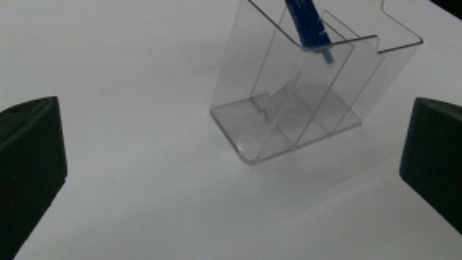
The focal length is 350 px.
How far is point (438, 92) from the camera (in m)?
0.363
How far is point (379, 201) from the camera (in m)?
0.246
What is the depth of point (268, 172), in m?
0.245
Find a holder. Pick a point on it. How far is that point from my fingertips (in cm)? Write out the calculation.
Where the fingertips would meet: pixel (241, 112), depth ≈ 11.2 cm
Holder: pixel (299, 93), depth ≈ 20.3 cm
Ahead = object depth - fingertip depth = 20.3 - 11.2 = 9.1 cm
Right of the fingertips ≈ 4.2 cm
Down from the fingertips ≈ -0.9 cm
Straight-line distance = sqrt(ahead^2 + right^2 + down^2) = sqrt(9.1^2 + 4.2^2 + (-0.9)^2) = 10.1 cm
